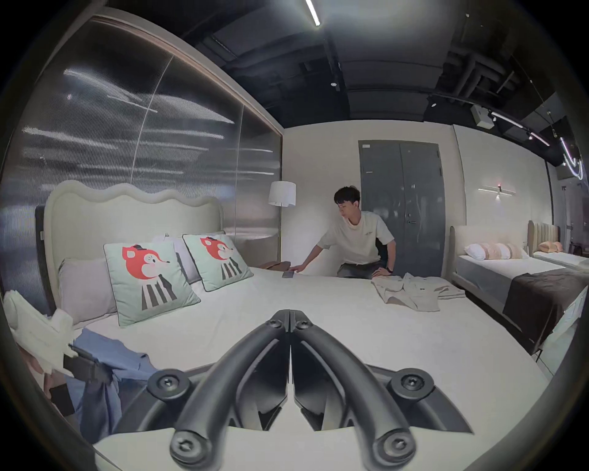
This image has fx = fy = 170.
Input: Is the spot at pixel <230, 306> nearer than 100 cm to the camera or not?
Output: Yes
